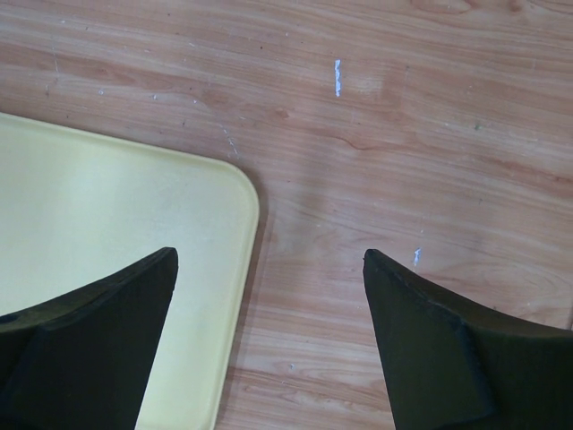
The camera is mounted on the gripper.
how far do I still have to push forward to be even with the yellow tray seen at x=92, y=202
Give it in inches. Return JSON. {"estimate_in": 3.5}
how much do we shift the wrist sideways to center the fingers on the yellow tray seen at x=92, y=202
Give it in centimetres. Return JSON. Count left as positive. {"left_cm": 13.4}
